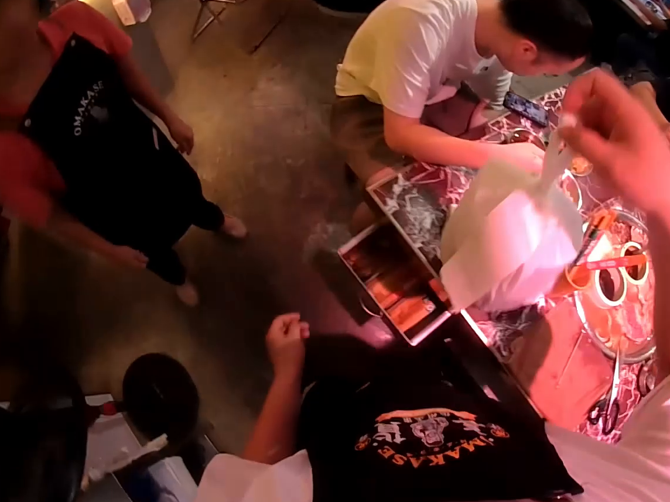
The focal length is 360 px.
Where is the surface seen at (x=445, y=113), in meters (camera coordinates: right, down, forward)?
(0.364, -0.480, 1.131)

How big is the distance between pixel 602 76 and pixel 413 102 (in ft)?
2.021

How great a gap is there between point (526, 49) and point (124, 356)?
6.238 ft

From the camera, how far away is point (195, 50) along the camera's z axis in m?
1.862

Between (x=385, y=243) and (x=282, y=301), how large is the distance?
79.6cm

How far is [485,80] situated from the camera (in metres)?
0.989

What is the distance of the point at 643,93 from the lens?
894 mm

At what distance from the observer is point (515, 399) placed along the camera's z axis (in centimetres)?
67.7

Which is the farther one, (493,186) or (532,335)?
(532,335)

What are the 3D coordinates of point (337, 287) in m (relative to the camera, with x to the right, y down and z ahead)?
(0.010, 0.157, 1.558)

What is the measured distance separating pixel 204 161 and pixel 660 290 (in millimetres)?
1872

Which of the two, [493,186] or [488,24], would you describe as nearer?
[493,186]

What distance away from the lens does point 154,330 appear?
58.92 inches

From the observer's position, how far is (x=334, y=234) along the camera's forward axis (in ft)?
5.300

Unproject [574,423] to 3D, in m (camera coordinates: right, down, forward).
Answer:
(0.537, 0.413, 0.627)

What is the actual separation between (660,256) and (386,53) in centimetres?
75.9

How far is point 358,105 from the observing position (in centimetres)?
103.0

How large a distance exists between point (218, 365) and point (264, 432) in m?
1.106

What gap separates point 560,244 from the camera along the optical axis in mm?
322

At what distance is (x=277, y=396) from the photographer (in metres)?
0.546
